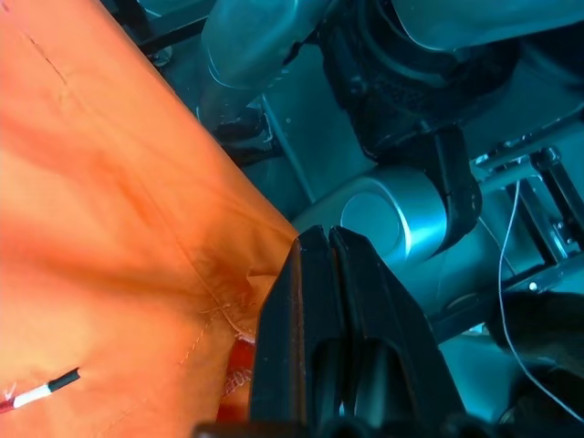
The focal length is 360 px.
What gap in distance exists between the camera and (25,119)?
11.3 centimetres

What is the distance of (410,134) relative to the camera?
0.292 metres

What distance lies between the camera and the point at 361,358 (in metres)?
0.065

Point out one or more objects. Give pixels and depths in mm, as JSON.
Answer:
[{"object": "puckered leg hem", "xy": [224, 306], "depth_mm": 105}]

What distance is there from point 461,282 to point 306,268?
2.826 feet

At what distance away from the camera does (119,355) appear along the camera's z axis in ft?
0.318

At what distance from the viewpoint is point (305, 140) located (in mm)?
835

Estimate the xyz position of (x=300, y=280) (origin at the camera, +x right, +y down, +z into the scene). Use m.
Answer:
(0.002, 0.013, 0.074)

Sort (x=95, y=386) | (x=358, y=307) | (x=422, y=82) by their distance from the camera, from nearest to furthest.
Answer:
(x=358, y=307)
(x=95, y=386)
(x=422, y=82)

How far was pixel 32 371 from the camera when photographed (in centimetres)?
9.9

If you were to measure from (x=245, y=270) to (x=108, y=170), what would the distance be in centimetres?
5.5

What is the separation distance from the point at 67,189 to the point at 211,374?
70 millimetres

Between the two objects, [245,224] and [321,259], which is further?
[245,224]

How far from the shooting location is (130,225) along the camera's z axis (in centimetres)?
10.9

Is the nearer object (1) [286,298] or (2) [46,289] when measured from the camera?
(1) [286,298]

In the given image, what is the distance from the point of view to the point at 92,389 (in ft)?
0.320

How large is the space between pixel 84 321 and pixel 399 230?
0.743ft

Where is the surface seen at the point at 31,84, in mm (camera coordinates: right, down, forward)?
(-85, -45, 117)
